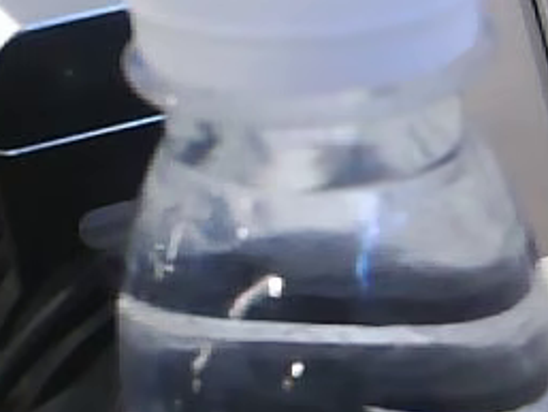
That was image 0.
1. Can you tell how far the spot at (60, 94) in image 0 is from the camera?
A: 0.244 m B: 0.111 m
A
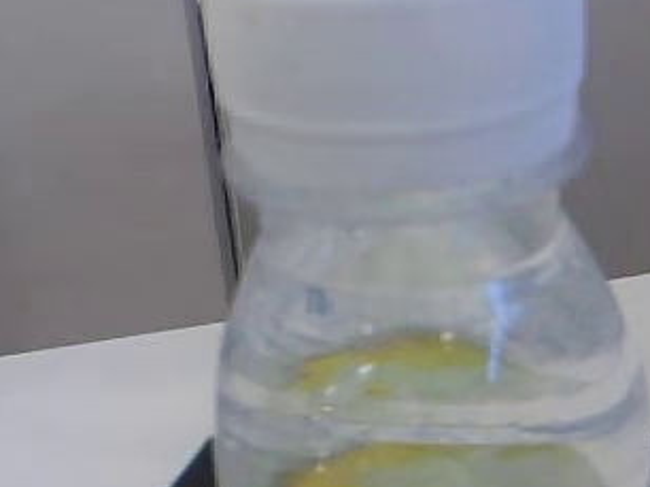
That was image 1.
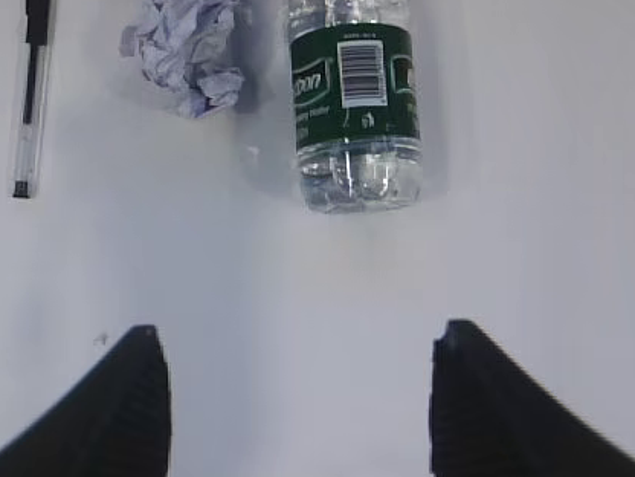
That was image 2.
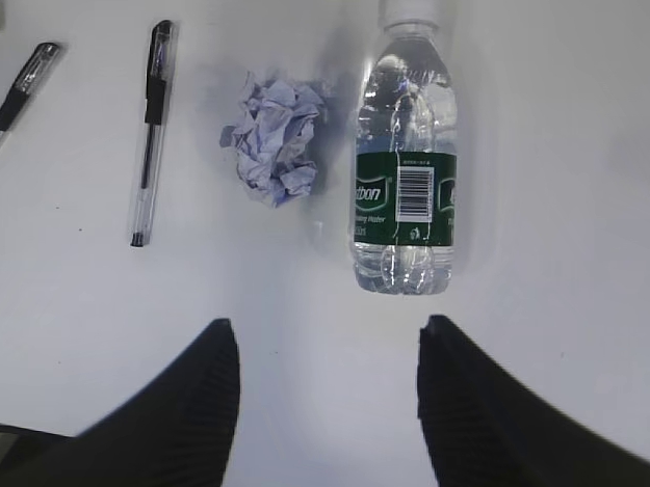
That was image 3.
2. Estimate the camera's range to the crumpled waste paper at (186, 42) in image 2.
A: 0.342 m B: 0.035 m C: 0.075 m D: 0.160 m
A
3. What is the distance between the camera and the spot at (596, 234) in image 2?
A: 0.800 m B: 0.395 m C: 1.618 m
B
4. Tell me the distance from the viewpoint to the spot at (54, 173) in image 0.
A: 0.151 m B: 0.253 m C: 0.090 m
B
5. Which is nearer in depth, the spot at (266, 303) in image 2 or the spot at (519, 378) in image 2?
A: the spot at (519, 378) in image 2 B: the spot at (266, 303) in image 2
A
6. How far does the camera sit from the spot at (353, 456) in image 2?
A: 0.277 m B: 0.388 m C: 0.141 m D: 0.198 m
B
